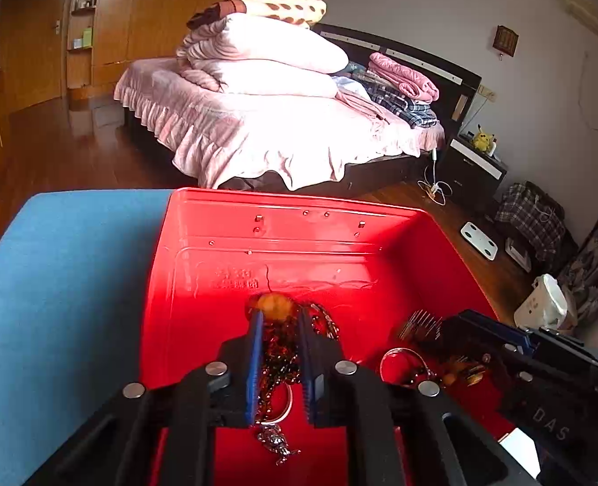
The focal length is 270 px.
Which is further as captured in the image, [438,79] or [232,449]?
[438,79]

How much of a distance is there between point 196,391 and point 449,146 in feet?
7.116

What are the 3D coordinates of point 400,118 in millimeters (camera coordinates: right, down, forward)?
(607, -732, 1411)

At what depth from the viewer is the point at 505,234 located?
1.660m

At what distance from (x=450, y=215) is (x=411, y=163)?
0.448m

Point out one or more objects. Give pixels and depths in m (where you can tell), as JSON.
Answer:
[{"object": "amber pendant", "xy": [273, 305], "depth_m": 0.140}, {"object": "red tray", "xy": [325, 227], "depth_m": 0.254}, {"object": "silver ring", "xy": [402, 362]}, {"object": "dark bead necklace", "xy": [281, 356]}, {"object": "blue cushion", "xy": [50, 299], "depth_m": 0.151}, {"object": "pink bed", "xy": [262, 122], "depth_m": 0.762}]

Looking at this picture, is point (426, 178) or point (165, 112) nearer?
point (165, 112)

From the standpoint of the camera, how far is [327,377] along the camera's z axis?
0.075 m

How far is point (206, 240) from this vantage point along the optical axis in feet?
0.762

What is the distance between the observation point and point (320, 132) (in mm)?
932

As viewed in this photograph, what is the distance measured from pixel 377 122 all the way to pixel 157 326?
1.298 metres

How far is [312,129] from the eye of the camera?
35.63 inches

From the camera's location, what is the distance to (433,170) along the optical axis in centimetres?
181.2

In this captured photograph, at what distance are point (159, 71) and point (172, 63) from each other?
20.4cm

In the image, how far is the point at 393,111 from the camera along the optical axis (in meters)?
1.440

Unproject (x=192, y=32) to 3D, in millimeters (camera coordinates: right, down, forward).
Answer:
(-435, -912, 838)

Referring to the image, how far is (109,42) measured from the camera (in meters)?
1.709

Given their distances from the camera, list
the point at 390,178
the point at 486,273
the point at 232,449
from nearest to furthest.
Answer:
the point at 232,449, the point at 486,273, the point at 390,178
